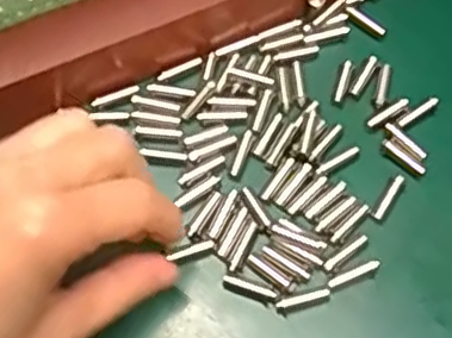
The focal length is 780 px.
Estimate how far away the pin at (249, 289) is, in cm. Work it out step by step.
Opposite edges: (222, 279), (276, 299)
Physical span ≈ 2.2 cm
Apparent span = sqrt((276 - 222)^2 + (299 - 279)^2) = 58 px
Depth = focal length * physical span / apparent span = 780 * 2.2 / 58 = 29.6 cm
